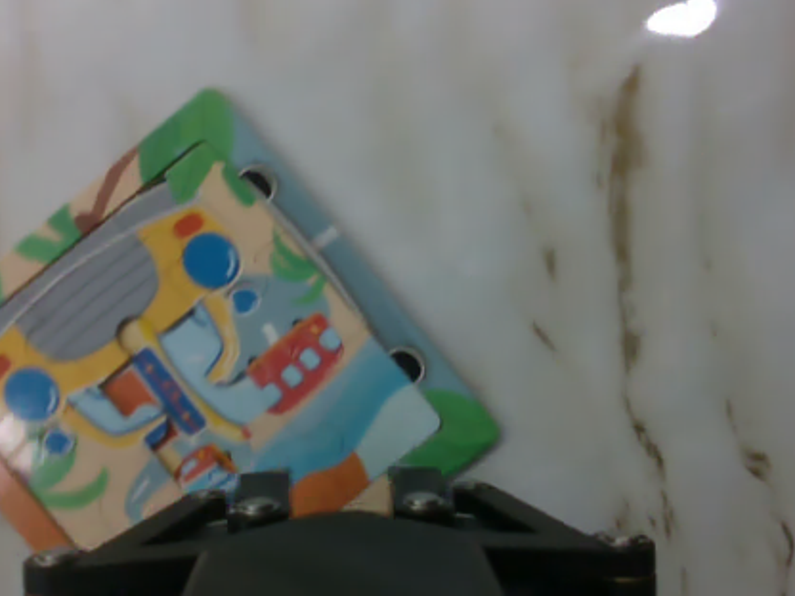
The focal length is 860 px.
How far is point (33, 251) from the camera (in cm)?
28.3
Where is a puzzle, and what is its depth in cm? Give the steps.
Location: (161, 358)
Opposite edges: (23, 534), (358, 259)
Apparent span = sqrt((358 - 23)^2 + (534 - 259)^2) = 433 px
Real span ≈ 14.4 cm
Depth = focal length * real span / apparent span = 860 * 14.4 / 433 = 28.6 cm
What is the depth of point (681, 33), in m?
0.270
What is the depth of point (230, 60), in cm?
27.9
